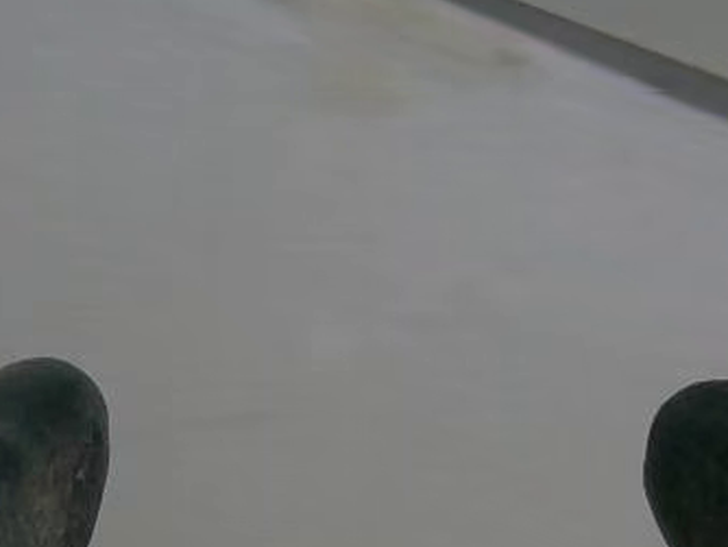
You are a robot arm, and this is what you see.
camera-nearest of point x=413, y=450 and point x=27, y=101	Point x=27, y=101.
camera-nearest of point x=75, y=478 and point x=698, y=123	Point x=75, y=478.
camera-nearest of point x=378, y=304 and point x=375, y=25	Point x=375, y=25.
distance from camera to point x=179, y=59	28.2 cm.
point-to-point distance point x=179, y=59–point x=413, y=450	18.5 cm.
